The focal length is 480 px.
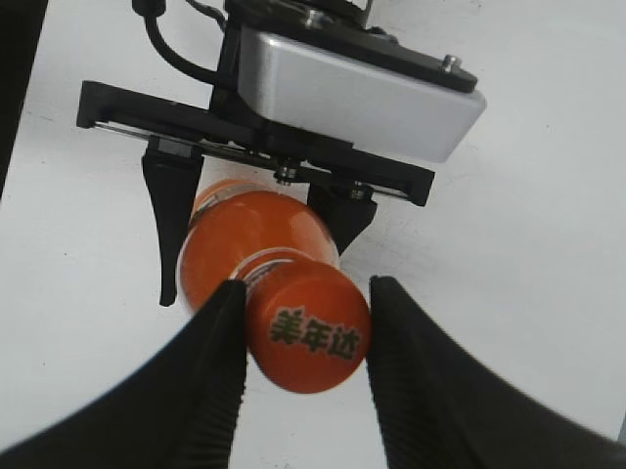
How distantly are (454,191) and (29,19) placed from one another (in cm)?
32.7

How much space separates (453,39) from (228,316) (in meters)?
0.352

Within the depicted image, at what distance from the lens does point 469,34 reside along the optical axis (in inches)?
15.24

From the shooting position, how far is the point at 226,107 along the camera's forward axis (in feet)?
0.669

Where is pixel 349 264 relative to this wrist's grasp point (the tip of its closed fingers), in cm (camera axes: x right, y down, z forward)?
(2.9, 1.3, 25.9)

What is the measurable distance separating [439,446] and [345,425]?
35.4cm

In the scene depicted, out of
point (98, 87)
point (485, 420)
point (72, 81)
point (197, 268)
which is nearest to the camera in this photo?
point (485, 420)

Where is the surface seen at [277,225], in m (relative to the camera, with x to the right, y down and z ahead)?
(-0.013, 0.003, 0.168)

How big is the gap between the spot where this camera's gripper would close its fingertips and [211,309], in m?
0.030

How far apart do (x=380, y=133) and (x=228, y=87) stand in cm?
8.3

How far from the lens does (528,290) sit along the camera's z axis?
422 mm

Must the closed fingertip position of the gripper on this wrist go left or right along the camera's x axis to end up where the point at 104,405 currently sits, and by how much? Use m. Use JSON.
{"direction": "left", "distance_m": 0.029}

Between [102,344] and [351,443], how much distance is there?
210mm

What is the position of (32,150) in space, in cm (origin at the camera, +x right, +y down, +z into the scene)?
(-18.6, -4.3, 31.9)

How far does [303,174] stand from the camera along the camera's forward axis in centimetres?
21.2

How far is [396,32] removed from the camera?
0.372 m

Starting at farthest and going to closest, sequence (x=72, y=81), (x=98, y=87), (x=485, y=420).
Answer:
1. (x=72, y=81)
2. (x=98, y=87)
3. (x=485, y=420)

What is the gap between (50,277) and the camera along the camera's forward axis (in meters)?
0.329

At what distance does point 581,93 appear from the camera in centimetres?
41.8

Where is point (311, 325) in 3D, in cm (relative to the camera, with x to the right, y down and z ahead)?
(-0.1, 2.5, 10.8)

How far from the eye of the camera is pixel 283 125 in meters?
0.189

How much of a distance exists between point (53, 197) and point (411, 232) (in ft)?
0.864

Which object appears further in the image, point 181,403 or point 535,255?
point 535,255

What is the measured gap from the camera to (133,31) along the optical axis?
12.90 inches

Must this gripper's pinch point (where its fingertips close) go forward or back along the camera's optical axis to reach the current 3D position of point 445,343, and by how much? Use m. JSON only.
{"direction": "back", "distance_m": 0.034}

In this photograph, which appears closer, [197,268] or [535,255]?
[197,268]

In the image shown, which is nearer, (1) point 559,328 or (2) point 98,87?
(2) point 98,87
